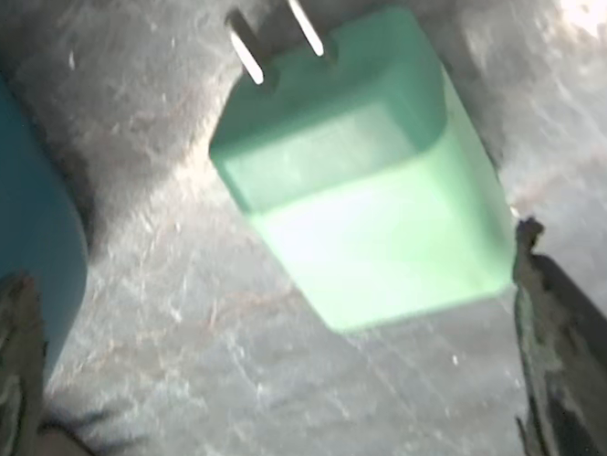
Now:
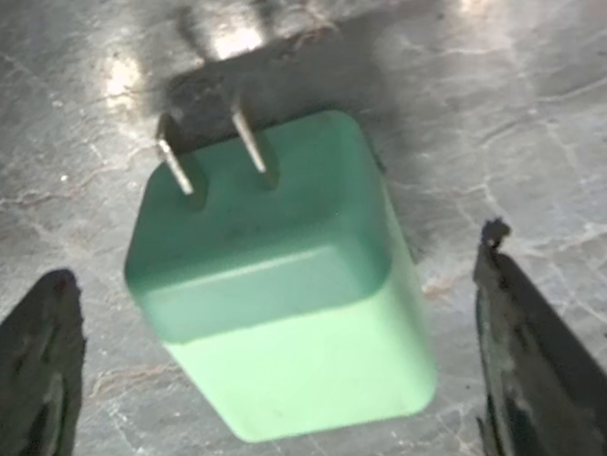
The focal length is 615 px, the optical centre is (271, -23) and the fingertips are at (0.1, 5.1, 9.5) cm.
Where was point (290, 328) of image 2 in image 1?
[355, 192]
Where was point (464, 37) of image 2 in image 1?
out of view
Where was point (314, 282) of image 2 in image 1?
[370, 141]
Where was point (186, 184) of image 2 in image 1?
[258, 76]
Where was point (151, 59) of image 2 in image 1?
out of view
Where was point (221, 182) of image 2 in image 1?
[289, 72]
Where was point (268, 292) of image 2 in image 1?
[330, 156]
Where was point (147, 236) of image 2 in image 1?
[224, 123]
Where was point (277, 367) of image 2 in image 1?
[352, 243]
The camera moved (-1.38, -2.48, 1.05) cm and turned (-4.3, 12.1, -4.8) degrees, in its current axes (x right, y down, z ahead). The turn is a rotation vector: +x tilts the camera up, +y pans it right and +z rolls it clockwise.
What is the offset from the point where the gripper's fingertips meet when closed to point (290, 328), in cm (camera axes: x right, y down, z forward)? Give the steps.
Same point in image 1: (355, 192)
Lens distortion: small
With the camera's turn undone = (355, 192) rotated by (4.3, -12.1, 4.8) degrees = (208, 141)
Parallax in y = 141 - 328 = -187 px
Pixels from centre = 141 - (-23) = 164 px
Depth = (focal length · move down - pixels from centre · move ahead) / parallax = (615 · (-2.48) - 164 · 1.05) / (-187) = (-1525.2 - 172.2) / (-187) = -1697.4 / (-187) = 9.1 cm
Right of the camera ≈ 0.3 cm
Down from the camera ≈ 4.8 cm
Offset = (right, down, depth) - fingertips = (0.3, 4.8, 9.1) - (0.1, 5.1, 9.5) = (0.2, -0.3, -0.4) cm
If I closed now, would that point be between the fingertips? yes
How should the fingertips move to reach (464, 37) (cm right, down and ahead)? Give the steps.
Same point in image 1: out of view, so can't triangulate
Estimated depth ≈ 10.4 cm
Right of the camera = (x - centre x) · depth / focal length = (464 - 271) · 10.4 / 615 = 3.3 cm
Down from the camera = (y - centre y) · depth / focal length = (37 - (-23)) · 10.4 / 615 = 1.0 cm
Offset = (right, down, depth) - fingertips = (3.3, 1.0, 10.4) - (0.1, 5.1, 9.5) = (3.2, -4.1, 0.9) cm
If I closed now, would that point be between the fingertips? no
